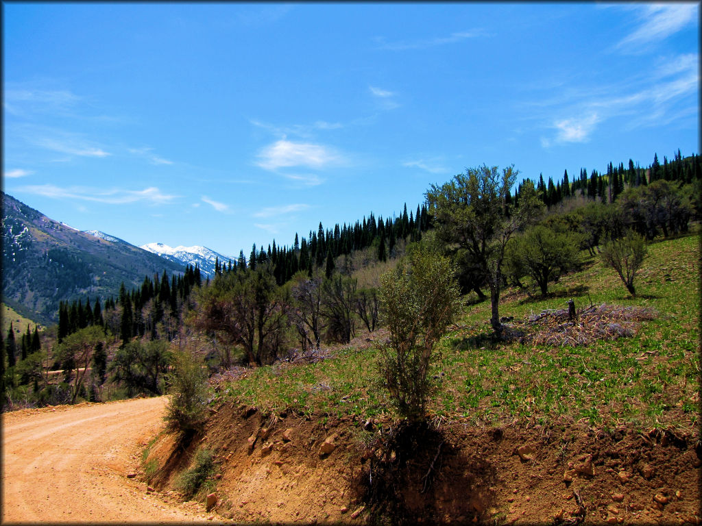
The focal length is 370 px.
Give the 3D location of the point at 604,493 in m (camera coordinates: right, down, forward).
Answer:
(4.47, 4.06, 6.43)

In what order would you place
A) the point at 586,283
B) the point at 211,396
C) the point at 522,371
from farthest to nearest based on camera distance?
the point at 586,283
the point at 211,396
the point at 522,371

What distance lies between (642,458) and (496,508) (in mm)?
2783

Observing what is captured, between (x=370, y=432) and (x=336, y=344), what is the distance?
1607 cm

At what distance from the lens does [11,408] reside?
19.6 m

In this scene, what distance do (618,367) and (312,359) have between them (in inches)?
491

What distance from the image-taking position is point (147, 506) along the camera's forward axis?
30.5 feet

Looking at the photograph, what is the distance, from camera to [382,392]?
406 inches

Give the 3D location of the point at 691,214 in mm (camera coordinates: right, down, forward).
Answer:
(52811, -7499, 56750)

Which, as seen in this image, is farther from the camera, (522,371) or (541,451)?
(522,371)

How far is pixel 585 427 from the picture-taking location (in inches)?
293

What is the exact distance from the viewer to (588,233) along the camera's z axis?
168 feet

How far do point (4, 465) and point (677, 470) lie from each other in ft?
52.2

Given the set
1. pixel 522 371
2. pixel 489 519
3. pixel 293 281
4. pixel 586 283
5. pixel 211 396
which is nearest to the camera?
pixel 489 519

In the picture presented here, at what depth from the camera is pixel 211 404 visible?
13.5m

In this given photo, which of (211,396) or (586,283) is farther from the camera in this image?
(586,283)

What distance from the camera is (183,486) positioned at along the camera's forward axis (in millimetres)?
10258

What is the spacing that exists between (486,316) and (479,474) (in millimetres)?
18391

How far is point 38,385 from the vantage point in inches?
1804

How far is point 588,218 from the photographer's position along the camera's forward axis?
197 ft

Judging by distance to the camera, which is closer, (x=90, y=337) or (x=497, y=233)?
(x=497, y=233)

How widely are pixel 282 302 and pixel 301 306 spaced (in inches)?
131

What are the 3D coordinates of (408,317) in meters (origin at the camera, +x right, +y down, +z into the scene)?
(1.33, 1.27, 8.52)
